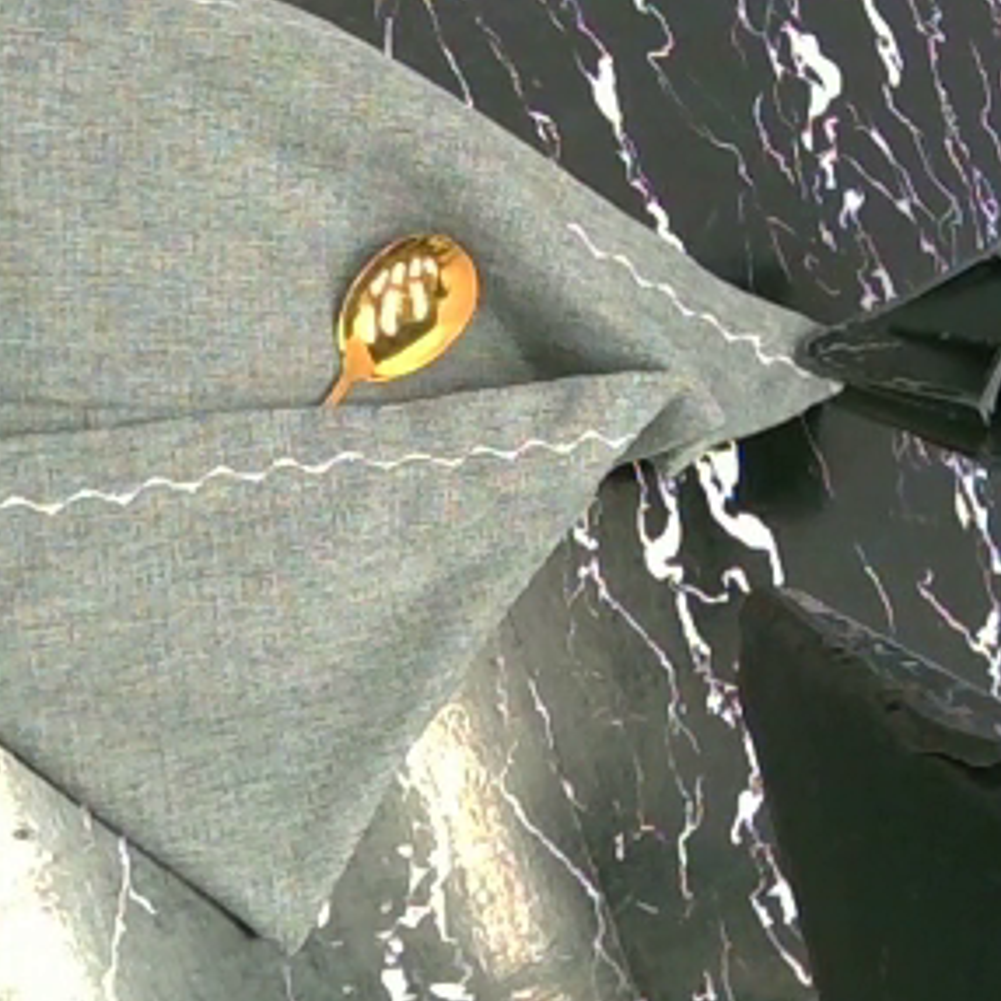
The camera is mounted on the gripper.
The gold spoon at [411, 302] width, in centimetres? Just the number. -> 3.8
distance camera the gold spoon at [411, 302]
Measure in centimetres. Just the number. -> 45.7
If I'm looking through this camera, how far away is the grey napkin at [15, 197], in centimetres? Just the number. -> 41.7
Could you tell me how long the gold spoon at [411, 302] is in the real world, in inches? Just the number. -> 2.3
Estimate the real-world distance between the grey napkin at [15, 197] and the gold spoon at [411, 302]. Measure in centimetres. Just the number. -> 13.2
